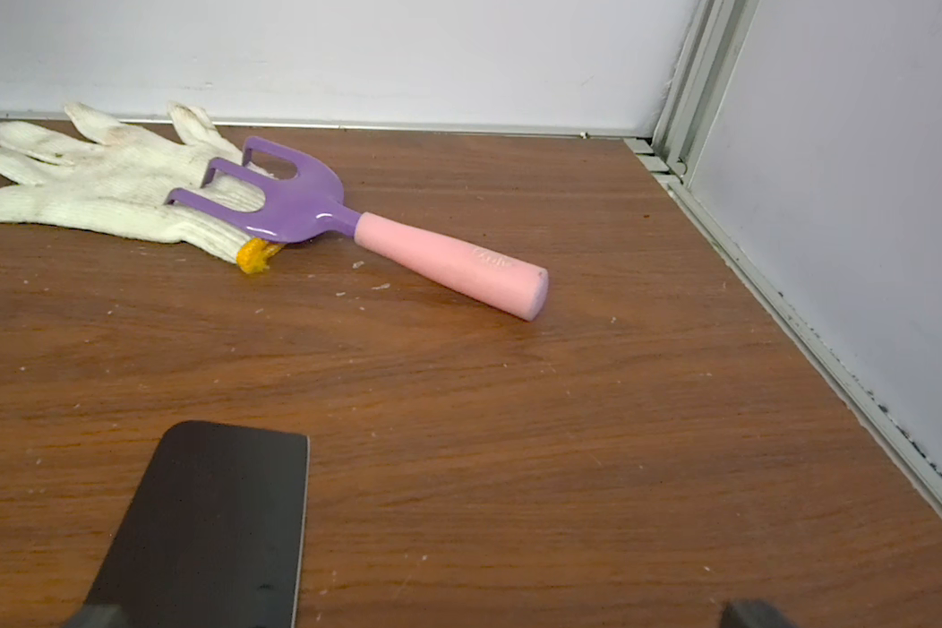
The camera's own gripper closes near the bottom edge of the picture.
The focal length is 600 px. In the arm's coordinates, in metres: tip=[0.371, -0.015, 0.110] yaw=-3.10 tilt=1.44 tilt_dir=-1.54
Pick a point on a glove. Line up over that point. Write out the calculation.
Glove: at (96, 186)
Spot straight below the gripper: below the picture
Gap right in the picture ~ -0.175 m
Gap up in the picture ~ 0.272 m
Picture right, in the arm's axes = (cos(yaw), sin(yaw)) = (cos(-3.10), sin(-3.10)) = (-0.999, -0.042)
Picture up, in the arm's axes = (-sin(yaw), cos(yaw)) = (0.042, -0.999)
Move = gap right * picture right + gap up * picture up = -0.175 * (-0.999, -0.042) + 0.272 * (0.042, -0.999) = (0.186, -0.264) m
New position = tip + move = (0.371, -0.015) + (0.186, -0.264) = (0.557, -0.279) m
Length of the move = sqrt(0.186**2 + (-0.264)**2) = 0.323 m
Lined up before moving (within 0.02 m)? 0.323 >= 0.02, so no
